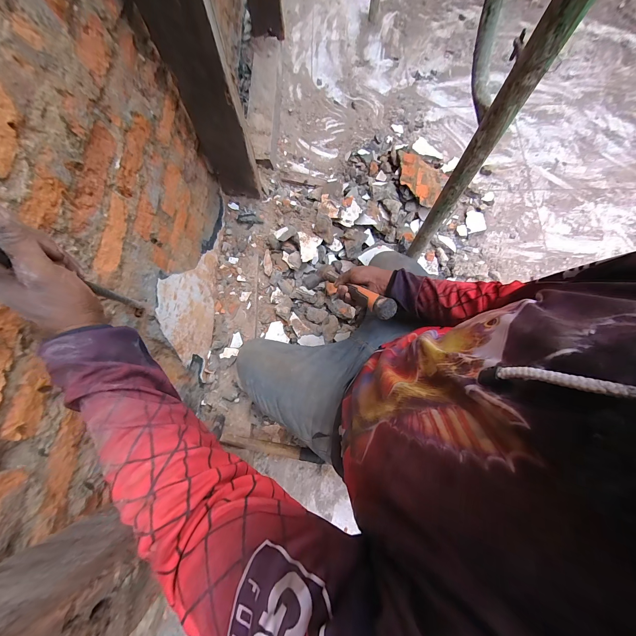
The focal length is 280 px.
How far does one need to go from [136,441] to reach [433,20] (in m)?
1.817

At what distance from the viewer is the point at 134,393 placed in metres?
0.269

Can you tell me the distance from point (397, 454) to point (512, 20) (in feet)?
6.108

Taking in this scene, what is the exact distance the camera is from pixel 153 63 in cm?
54.5

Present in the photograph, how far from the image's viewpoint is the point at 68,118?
14.51 inches

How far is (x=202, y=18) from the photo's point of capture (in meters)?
0.464

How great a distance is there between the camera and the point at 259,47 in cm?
103.4

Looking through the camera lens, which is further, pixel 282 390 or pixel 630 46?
pixel 630 46

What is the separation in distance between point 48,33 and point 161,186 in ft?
0.833

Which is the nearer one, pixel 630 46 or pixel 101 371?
pixel 101 371

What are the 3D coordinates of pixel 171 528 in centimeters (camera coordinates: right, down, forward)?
(-12.1, 17.5, 22.9)

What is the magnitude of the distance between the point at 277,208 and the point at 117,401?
2.558 feet

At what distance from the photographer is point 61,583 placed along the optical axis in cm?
22.1

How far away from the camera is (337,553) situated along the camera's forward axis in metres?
0.187

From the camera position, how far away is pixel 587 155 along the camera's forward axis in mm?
992

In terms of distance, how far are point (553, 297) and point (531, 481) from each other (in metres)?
0.163

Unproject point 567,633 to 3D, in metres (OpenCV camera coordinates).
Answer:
(0.097, 0.123, 0.107)

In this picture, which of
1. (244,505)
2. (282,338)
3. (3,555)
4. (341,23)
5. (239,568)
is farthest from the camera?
(341,23)

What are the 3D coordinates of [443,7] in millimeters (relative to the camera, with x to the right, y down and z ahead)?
(553, -1372, 1219)

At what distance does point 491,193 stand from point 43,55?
113.6cm

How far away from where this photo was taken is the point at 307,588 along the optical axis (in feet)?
0.550

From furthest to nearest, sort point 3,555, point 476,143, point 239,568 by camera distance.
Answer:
1. point 476,143
2. point 3,555
3. point 239,568

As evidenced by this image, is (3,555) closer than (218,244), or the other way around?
(3,555)
